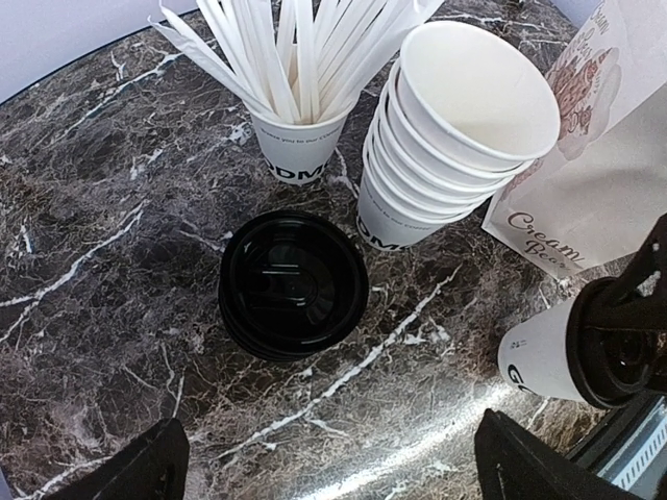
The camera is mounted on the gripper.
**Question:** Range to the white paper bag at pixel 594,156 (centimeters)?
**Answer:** 18.8 cm.

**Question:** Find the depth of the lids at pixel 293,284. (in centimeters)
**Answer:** 22.1 cm.

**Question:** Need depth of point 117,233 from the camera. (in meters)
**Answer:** 0.308 m.

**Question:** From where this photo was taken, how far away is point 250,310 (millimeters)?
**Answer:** 195 mm.

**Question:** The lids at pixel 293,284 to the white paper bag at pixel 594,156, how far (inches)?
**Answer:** 8.7 in.

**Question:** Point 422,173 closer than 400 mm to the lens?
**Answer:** Yes.

